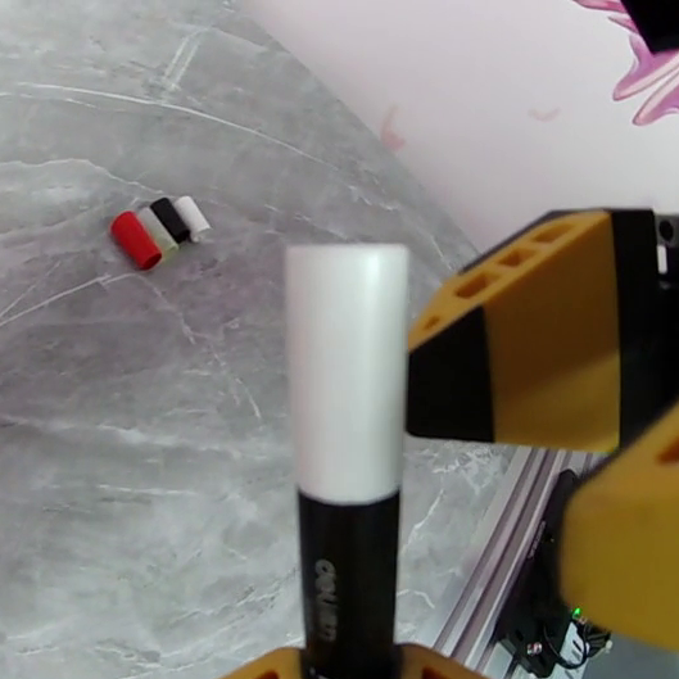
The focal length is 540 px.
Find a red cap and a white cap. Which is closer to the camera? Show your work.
Red cap: at (130, 234), depth ≈ 29.7 cm
White cap: at (343, 290), depth ≈ 5.8 cm
Depths: 5.8 < 29.7
Answer: white cap
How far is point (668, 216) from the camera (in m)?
0.118
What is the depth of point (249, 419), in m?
0.312
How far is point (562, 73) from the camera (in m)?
0.479
